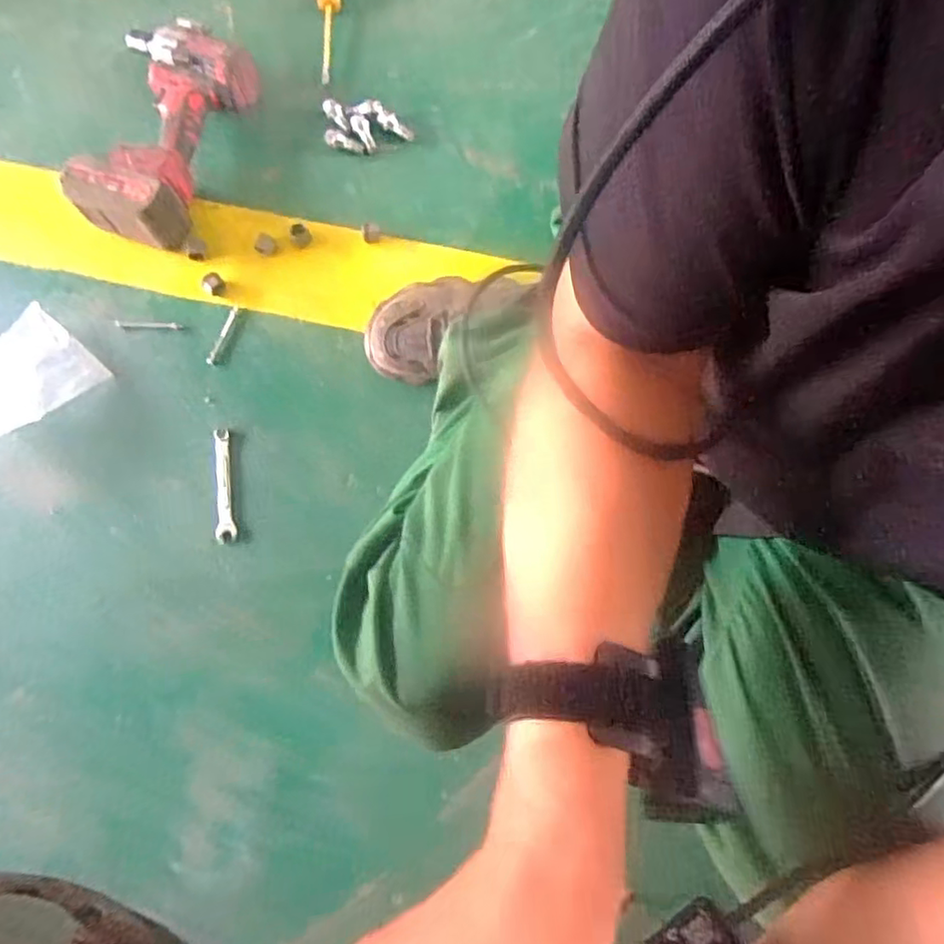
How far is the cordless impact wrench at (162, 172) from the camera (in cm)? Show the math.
Opposite edges: (207, 30), (112, 233)
Actual span across the line of sight ≈ 26.2 cm
Span in pixels = √((207 − 112)² + (233 − 30)²) = 224 px
Focal length ≈ 620 px
Distance = focal length × actual span ÷ span in pixels = 620 × 26.2 ÷ 224 = 72.5 cm
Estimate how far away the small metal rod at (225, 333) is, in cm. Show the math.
Opposite edges: (239, 307), (210, 366)
Actual span across the line of sight ≈ 7.4 cm
Span in pixels = √((239 − 210)² + (366 − 307)²) = 66 px
Distance = focal length × actual span ÷ span in pixels = 620 × 7.4 ÷ 66 = 69.5 cm
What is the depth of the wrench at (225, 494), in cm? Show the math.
Opposite edges: (225, 429), (227, 544)
Actual span across the line of sight ≈ 12.4 cm
Span in pixels = √((227 − 225)² + (544 − 429)²) = 115 px
Distance = focal length × actual span ÷ span in pixels = 620 × 12.4 ÷ 115 = 66.9 cm
